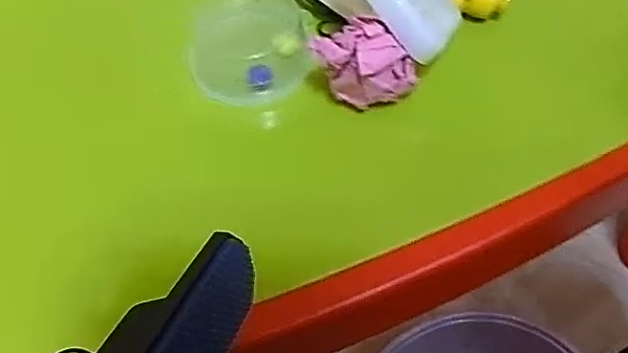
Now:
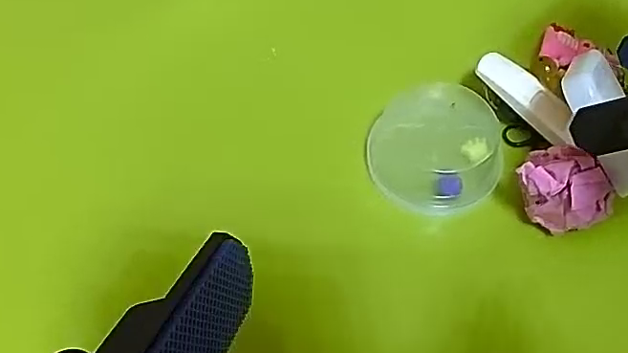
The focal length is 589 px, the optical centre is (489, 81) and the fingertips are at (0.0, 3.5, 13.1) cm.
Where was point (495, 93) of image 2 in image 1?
out of view
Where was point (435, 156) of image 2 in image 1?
[248, 53]
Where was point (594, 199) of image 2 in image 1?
[385, 64]
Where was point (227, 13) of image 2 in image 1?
out of view
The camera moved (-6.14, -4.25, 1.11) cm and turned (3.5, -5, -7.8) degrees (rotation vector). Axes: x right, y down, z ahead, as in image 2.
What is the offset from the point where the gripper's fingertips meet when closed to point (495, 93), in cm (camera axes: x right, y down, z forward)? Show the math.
In image 1: out of view, so can't triangulate
Depth ≈ 27.5 cm
Right of the camera = (x − centre x) × depth ÷ focal length = (495 − 489) × 27.5 ÷ 589 = 0.3 cm
Down from the camera = (y − centre y) × depth ÷ focal length = (93 − 81) × 27.5 ÷ 589 = 0.6 cm
From the fingertips = (right, down, depth) − fingertips = (0.3, 0.6, 27.5) − (0.0, 3.5, 13.1) = (0.3, -2.9, 14.4) cm
Between the fingers? no
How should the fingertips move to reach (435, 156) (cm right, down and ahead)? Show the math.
In image 1: (248, 53)
Lens distortion: too large to triangulate
Depth ≈ 25.4 cm
Right of the camera = (x − centre x) × depth ÷ focal length = (435 − 489) × 25.4 ÷ 589 = -2.3 cm
Down from the camera = (y − centre y) × depth ÷ focal length = (156 − 81) × 25.4 ÷ 589 = 3.2 cm
From the fingertips = (right, down, depth) − fingertips = (-2.3, 3.2, 25.4) − (0.0, 3.5, 13.1) = (-2.3, -0.3, 12.3) cm
Between the fingers? no
